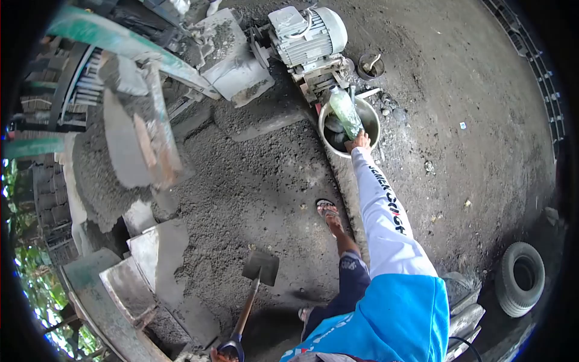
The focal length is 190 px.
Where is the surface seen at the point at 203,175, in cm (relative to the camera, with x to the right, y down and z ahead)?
(-63.8, -5.3, 130.6)

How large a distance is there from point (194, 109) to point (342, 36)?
3.229ft

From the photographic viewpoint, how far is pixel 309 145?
3.815ft

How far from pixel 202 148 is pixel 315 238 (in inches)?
40.25

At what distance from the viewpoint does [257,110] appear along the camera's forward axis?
1.056 meters

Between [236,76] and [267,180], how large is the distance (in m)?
0.691

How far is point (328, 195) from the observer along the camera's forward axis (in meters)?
1.158

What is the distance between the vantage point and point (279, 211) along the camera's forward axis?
1.237 meters

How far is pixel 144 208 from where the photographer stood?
1018 millimetres

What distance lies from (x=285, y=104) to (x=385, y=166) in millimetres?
666

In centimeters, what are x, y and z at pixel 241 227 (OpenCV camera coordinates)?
(-33.5, 33.0, 131.9)

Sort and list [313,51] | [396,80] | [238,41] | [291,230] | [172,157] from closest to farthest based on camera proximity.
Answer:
1. [172,157]
2. [313,51]
3. [238,41]
4. [396,80]
5. [291,230]

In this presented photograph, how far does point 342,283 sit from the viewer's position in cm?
63.5

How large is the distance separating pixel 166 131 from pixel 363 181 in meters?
0.574

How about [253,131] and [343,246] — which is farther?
[253,131]

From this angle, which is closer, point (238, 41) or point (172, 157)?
point (172, 157)

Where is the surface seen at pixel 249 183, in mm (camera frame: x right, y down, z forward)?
(-261, 9, 1251)

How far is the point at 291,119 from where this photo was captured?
42.20 inches

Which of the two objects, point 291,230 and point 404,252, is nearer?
point 404,252

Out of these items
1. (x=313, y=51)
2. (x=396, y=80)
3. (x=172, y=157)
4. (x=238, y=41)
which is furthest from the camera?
(x=396, y=80)

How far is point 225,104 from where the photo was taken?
1026mm

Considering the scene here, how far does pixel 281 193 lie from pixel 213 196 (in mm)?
519

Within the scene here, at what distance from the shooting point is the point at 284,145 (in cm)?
118.8
